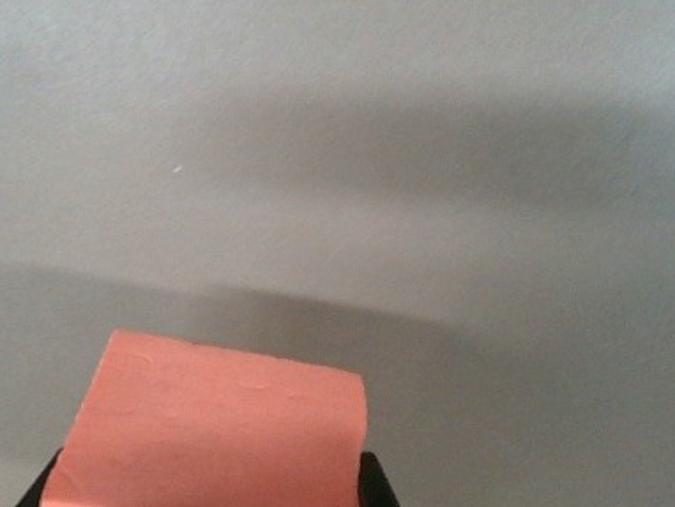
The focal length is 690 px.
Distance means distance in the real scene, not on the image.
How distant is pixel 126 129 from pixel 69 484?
0.132 m

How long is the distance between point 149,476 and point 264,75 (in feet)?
0.446

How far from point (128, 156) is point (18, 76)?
0.044m

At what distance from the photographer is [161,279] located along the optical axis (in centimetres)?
23.2

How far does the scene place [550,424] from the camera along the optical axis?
25.2cm

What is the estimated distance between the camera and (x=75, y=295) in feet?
0.760

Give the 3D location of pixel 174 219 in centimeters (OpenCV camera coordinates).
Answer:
(-5.5, -1.1, 22.6)

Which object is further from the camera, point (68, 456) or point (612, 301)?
point (612, 301)

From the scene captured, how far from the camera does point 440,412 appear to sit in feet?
0.817

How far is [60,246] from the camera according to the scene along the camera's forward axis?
0.744 ft

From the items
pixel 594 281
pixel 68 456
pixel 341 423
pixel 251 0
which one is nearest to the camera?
pixel 68 456

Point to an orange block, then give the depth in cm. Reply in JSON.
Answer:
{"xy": [219, 449], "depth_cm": 13.2}

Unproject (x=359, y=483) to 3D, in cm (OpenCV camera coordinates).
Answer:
(0.4, 4.8, 14.4)

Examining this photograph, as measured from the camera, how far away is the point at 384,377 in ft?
0.802

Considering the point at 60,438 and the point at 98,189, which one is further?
the point at 60,438

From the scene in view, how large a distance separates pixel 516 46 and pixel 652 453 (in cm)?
15.1

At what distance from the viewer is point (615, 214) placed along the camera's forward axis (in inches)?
9.19

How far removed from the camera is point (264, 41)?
0.213 meters
